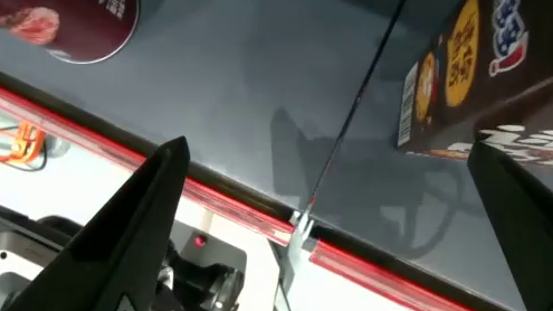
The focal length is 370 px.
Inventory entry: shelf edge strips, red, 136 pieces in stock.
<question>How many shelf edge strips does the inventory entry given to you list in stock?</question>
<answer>The entry lists 136 pieces in stock.</answer>
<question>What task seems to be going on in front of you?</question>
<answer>You seem to be reaching towards grocery items on a grey shelf, perhaps to pick or place one.</answer>
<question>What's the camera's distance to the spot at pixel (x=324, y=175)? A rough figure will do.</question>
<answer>The depth is 21 centimeters.</answer>
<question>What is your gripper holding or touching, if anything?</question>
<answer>Nothing that can be seen</answer>
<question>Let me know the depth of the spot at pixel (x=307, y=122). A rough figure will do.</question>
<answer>Close to 21 centimeters.</answer>
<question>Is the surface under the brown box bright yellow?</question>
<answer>No, the surface under the box is grey.</answer>
